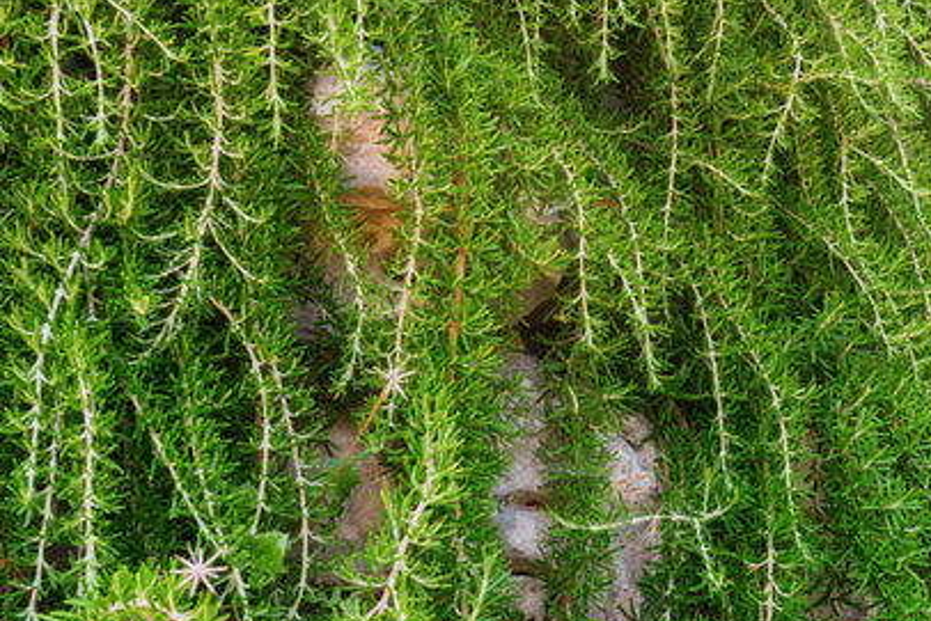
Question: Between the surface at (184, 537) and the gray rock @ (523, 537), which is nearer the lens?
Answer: the surface at (184, 537)

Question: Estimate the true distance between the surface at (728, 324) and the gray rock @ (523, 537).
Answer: approx. 26 cm

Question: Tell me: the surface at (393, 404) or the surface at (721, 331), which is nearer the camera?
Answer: the surface at (393, 404)

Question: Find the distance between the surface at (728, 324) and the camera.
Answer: approx. 135 cm

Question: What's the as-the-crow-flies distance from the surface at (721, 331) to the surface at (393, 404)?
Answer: approx. 35 cm

